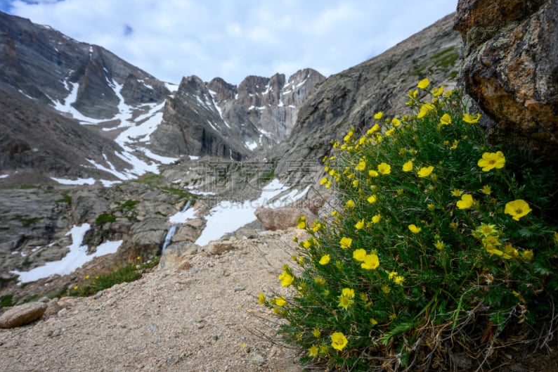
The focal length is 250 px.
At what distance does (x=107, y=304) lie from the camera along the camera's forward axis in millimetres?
5158

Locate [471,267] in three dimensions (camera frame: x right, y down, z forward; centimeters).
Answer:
(124, 52, 160)

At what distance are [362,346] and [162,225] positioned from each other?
24.0m

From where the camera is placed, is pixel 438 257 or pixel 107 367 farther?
pixel 107 367

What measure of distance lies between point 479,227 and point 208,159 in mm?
70752

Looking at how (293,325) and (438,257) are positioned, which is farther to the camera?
(293,325)

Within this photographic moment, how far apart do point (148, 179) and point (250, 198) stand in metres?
46.7

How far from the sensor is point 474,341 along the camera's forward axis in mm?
1614

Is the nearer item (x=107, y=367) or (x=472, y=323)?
(x=472, y=323)

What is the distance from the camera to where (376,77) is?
34.8 metres

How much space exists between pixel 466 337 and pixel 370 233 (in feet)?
3.09

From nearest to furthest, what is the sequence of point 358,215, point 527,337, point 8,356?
point 527,337
point 358,215
point 8,356

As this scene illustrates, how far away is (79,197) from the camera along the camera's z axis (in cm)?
3640

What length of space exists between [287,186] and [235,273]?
26.8 meters

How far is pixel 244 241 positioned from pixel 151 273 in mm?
2646

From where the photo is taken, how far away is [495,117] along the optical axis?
71.6 inches

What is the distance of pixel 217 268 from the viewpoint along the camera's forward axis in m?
5.87

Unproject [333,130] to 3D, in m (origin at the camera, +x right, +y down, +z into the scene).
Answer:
(7.31, -7.46, 33.30)

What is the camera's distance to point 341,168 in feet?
12.2

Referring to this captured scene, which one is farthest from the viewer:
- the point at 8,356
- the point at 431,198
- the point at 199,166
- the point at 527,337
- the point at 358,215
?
the point at 199,166

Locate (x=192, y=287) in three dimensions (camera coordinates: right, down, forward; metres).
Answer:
(-1.79, 2.10, 5.16)

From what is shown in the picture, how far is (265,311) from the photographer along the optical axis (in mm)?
3694

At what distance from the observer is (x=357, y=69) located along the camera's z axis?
39629 millimetres
